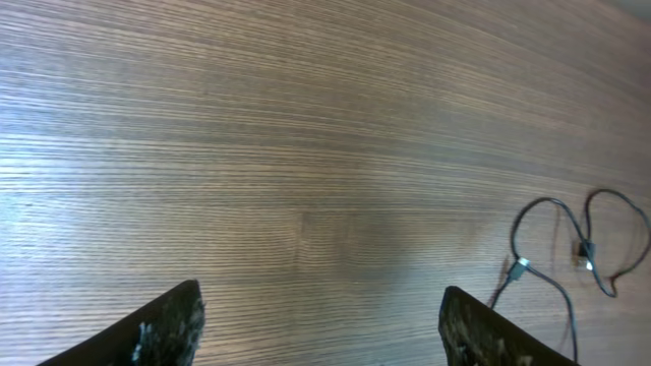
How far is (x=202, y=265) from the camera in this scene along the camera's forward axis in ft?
0.70

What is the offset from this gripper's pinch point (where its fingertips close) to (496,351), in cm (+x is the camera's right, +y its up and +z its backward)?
(3.6, -0.1, 2.8)

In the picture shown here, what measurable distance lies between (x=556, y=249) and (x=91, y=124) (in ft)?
1.42

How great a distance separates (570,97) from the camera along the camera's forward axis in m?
0.37

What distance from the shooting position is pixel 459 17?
0.31 meters

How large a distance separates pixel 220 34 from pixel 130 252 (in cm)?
15.4

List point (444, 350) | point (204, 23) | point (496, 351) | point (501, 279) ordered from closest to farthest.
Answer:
point (496, 351) → point (204, 23) → point (444, 350) → point (501, 279)

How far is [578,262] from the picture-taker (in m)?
0.36

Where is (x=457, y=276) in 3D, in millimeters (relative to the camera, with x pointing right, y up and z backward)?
(118, -83, -295)

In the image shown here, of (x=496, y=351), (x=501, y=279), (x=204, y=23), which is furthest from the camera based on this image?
(x=501, y=279)

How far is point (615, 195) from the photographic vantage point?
1.310 feet

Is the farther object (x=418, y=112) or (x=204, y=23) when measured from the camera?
(x=418, y=112)

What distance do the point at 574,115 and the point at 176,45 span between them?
0.41m

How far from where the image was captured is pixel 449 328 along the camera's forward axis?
0.09 metres

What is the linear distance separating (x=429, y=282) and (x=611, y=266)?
27.3 centimetres

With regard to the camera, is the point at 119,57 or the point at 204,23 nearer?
the point at 119,57

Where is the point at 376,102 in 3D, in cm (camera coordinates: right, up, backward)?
(4.2, 6.7, -27.1)

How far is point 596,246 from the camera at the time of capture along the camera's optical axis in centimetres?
37.9

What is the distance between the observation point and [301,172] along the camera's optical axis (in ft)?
0.80

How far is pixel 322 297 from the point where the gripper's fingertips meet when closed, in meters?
0.16

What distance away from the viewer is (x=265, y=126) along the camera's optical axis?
0.23m

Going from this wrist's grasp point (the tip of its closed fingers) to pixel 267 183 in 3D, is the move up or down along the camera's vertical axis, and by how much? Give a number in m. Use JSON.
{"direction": "up", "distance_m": 0.034}

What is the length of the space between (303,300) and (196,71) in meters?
0.17

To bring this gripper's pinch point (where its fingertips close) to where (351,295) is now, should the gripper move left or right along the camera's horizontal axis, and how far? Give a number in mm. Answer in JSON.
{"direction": "right", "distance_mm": 21}

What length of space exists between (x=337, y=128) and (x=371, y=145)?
0.107ft

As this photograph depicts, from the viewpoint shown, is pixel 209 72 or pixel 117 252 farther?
pixel 209 72

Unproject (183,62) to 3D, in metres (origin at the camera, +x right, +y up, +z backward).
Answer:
(-0.093, 0.079, -0.215)
